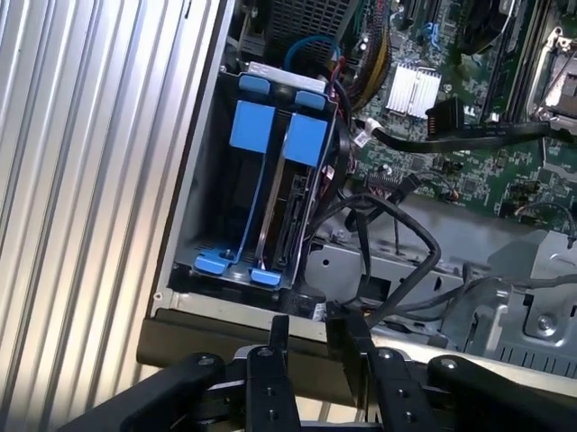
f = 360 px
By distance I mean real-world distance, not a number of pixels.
Distance (the point at (403, 413), the point at (563, 105))	39.1 centimeters
the point at (338, 248) depth	26.5 centimeters
spatial distance the point at (388, 354) to the point at (312, 101)	13.7 centimeters
dist the point at (485, 184) to the point at (230, 394)	33.7 centimeters
